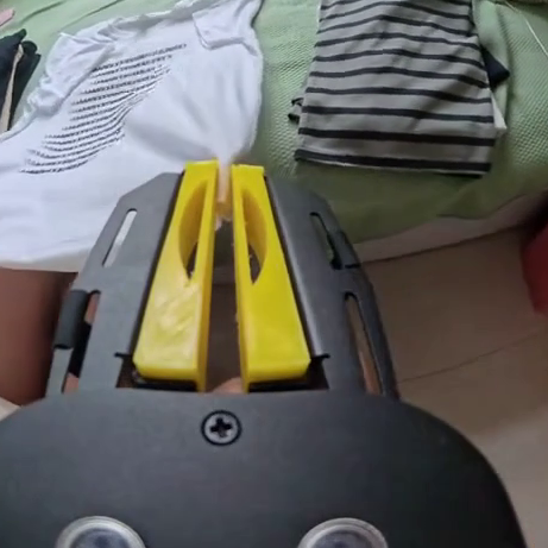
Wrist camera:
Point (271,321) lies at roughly 2.9 in from the camera.
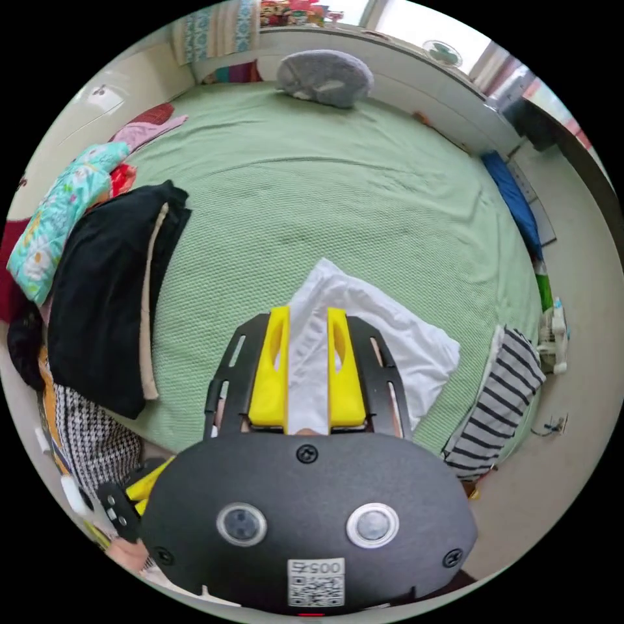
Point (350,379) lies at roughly 2.9 in from the camera.
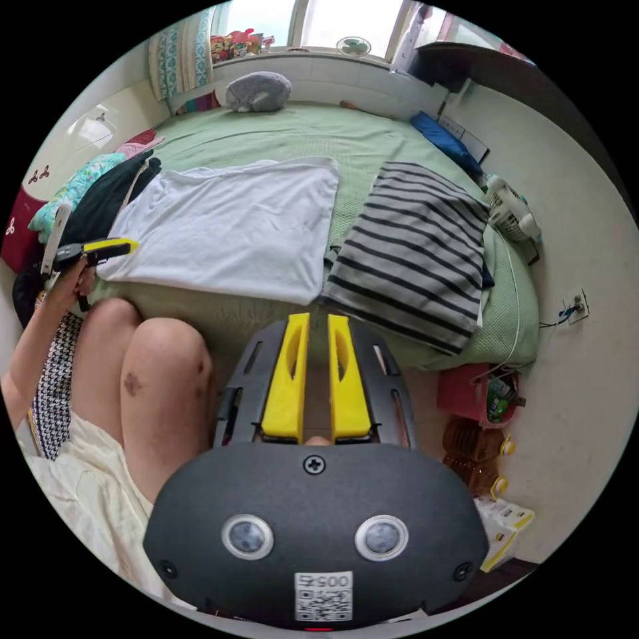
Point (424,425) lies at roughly 26.2 in from the camera.
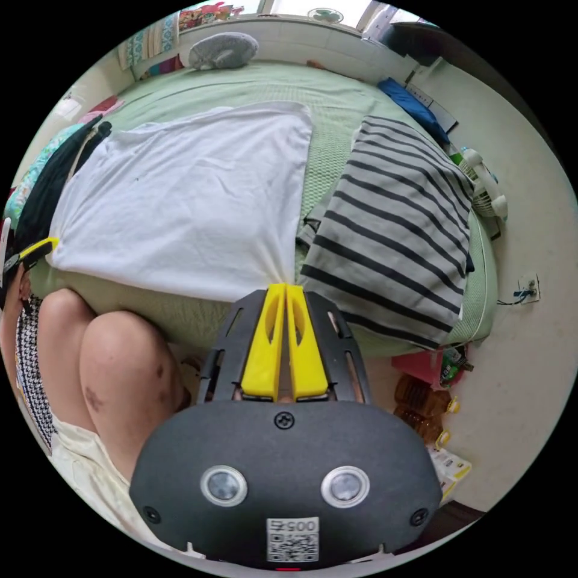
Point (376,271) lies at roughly 6.6 in from the camera.
